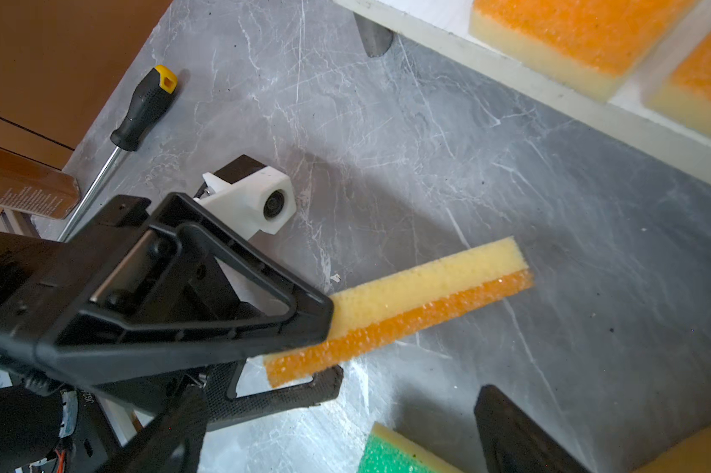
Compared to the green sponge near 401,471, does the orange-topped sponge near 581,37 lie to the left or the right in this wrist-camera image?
Right
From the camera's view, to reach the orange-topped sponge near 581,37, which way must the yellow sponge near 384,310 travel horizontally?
Right
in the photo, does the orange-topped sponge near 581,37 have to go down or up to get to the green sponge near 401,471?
Down
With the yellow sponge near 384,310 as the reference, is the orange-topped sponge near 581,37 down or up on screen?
Up
